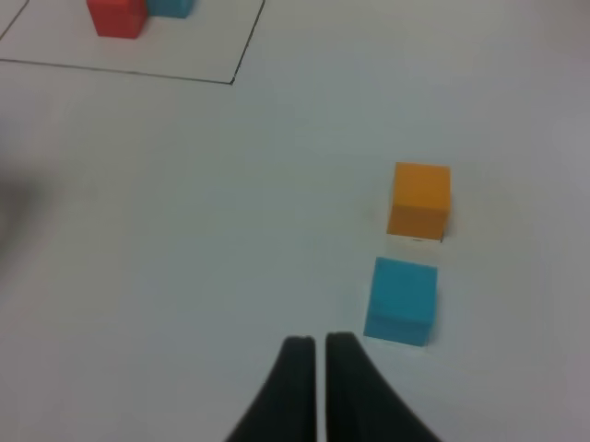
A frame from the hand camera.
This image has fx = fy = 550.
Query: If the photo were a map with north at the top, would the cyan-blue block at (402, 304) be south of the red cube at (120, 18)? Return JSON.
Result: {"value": "yes"}
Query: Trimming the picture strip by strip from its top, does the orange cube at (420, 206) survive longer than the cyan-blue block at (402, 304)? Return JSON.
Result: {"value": "no"}
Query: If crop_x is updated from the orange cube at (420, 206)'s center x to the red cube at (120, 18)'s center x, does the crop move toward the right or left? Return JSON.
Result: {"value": "left"}
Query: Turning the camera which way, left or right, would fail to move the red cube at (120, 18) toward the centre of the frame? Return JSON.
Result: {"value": "right"}
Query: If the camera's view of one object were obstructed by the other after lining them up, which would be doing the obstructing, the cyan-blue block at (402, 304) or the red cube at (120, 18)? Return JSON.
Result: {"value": "the cyan-blue block"}
